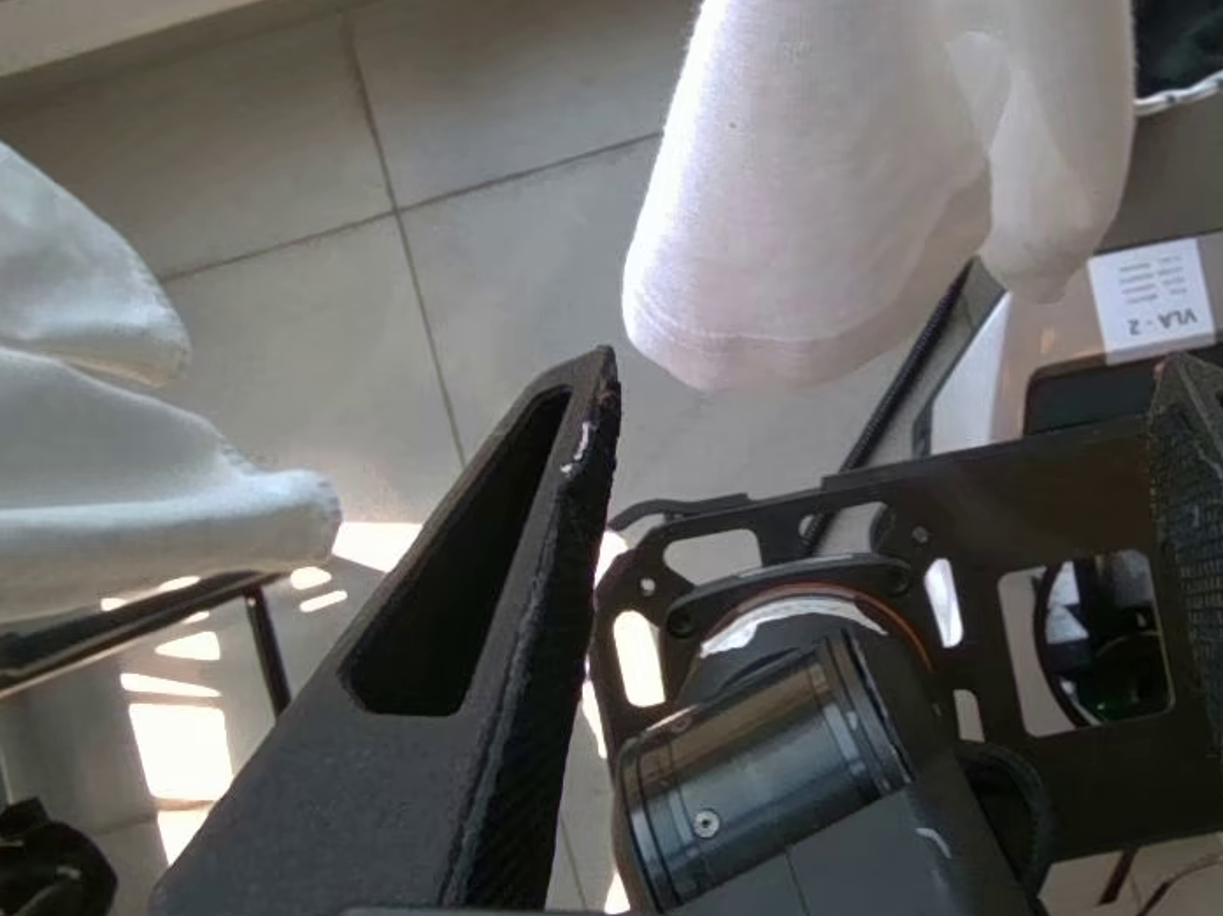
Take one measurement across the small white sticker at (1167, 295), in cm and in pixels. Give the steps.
Physical span ≈ 10.6 cm
Endpoints: (1096, 310), (1206, 288)
Span in pixels = sqrt((1206 - 1096)^2 + (310 - 288)^2) = 112 px
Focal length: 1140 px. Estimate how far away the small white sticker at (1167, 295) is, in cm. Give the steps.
Distance = focal length * physical span / span in pixels = 1140 * 10.6 / 112 = 107.9 cm
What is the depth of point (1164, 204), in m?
1.288
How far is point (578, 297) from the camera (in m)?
1.275
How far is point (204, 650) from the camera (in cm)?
124.7
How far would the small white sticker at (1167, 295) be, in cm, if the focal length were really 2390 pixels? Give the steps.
Distance = focal length * physical span / span in pixels = 2390 * 10.6 / 112 = 226.2 cm
